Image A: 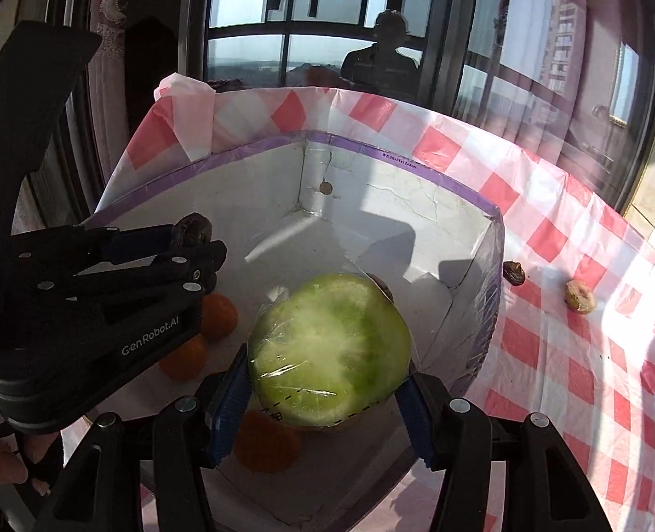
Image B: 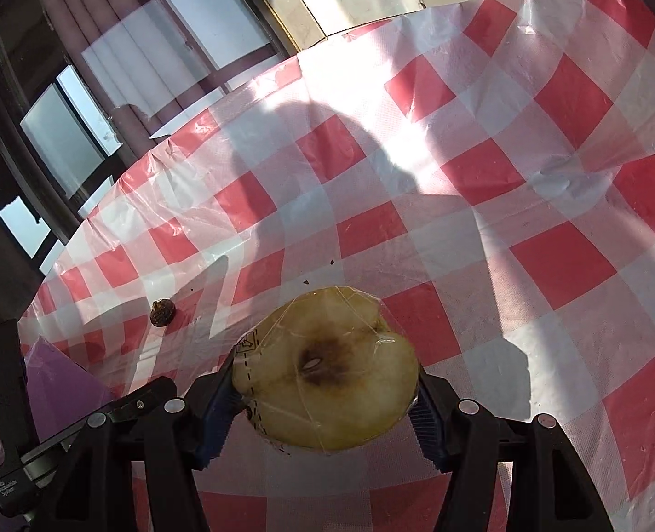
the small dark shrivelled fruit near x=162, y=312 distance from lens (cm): 28.7
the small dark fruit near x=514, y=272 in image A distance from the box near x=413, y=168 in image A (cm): 20.6
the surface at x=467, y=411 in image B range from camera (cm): 6.9
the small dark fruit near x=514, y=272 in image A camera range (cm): 33.1
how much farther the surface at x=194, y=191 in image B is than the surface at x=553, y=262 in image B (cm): 15.9
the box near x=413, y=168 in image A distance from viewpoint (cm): 28.3
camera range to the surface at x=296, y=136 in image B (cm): 26.9
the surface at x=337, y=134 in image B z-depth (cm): 26.5
